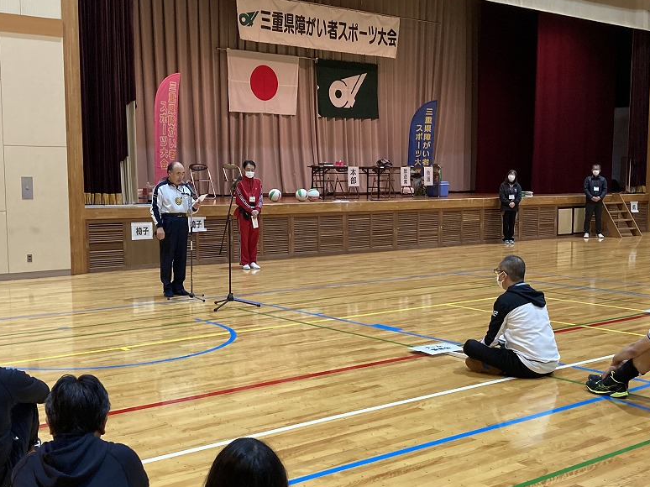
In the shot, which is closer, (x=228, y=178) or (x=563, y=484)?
(x=563, y=484)

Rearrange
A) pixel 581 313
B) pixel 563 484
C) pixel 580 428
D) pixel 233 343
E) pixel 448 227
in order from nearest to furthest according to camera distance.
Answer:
pixel 563 484
pixel 580 428
pixel 233 343
pixel 581 313
pixel 448 227

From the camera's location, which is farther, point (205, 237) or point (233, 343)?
point (205, 237)

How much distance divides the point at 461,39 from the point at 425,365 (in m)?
17.5

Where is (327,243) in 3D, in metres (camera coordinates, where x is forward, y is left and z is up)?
(15.53, -0.06, -0.01)

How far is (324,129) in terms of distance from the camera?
2005cm

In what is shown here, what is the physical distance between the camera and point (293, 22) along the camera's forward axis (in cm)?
1839

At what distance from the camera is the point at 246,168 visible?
11790 millimetres

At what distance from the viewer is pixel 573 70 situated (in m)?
21.5

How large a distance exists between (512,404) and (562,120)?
1719 cm

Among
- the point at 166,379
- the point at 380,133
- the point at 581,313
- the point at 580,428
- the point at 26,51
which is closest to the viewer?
the point at 580,428

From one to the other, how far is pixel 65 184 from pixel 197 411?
25.5 ft

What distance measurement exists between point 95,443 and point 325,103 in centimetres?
1766

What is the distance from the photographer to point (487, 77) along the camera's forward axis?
22.5 m

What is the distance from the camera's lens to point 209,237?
14.1 metres

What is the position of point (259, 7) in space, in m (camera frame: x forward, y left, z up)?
(17.88, 1.35, 4.90)

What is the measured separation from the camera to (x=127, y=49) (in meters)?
13.6

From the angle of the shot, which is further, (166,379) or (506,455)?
(166,379)

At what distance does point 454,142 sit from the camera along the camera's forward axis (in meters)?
22.7

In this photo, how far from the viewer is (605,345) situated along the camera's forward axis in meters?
7.27

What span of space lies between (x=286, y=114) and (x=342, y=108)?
158cm

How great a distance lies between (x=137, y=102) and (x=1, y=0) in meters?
6.06

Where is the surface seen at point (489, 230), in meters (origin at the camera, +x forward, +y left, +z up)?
(18.36, -3.57, 0.28)
